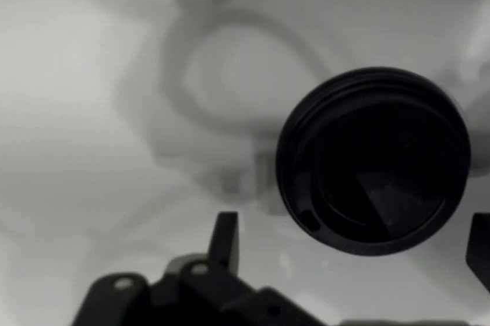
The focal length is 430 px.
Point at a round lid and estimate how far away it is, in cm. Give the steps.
Pixel: (373, 162)
Endpoints: (279, 137), (465, 184)
Span in the image = √((465 - 279)² + (184 - 137)²) = 192 px
Physical span ≈ 6.9 cm
Distance from the camera = focal length · physical span / span in the image = 430 · 6.9 / 192 = 15.5 cm
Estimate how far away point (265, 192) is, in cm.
17.9
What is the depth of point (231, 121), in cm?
16.6
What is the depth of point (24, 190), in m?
0.180
